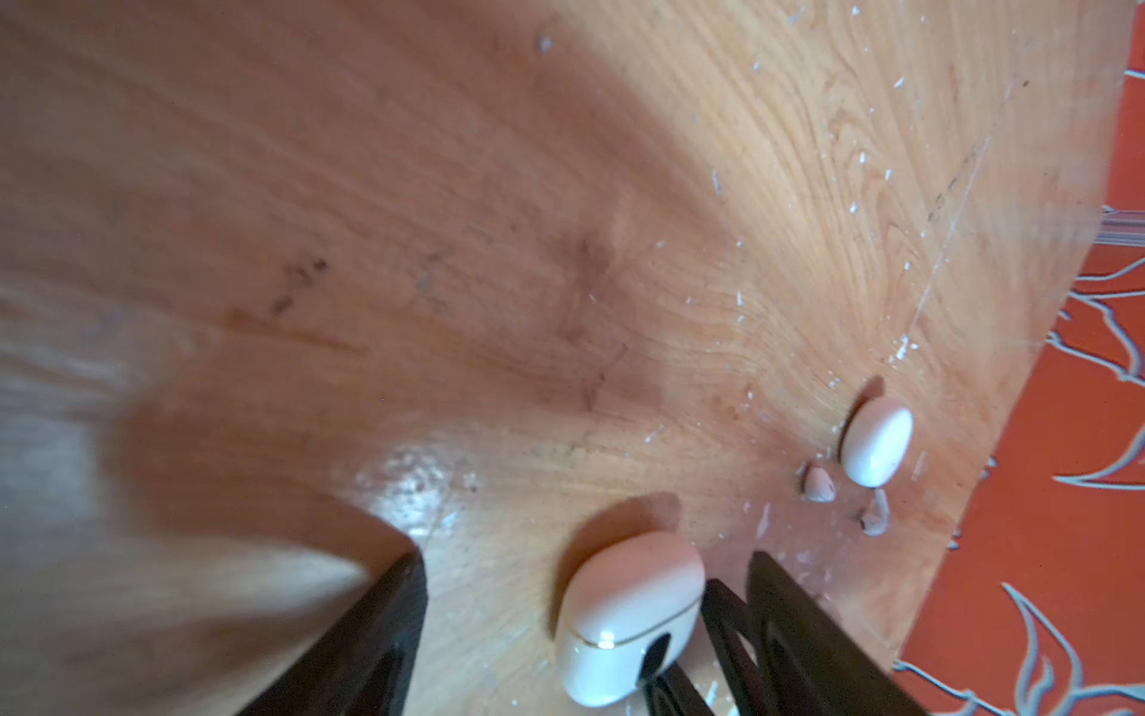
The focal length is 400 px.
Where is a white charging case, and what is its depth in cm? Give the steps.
Location: (634, 592)
Endpoints: (557, 665), (701, 559)
Size in pixels = sqrt((701 - 557)**2 + (665 - 559)**2) = 179 px
Physical size ~ 5.4 cm
Distance = focal length * physical size / size in pixels = 400 * 5.4 / 179 = 12.1 cm
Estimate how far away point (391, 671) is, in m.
0.081
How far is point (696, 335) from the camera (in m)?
0.133
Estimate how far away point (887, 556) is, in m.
0.379
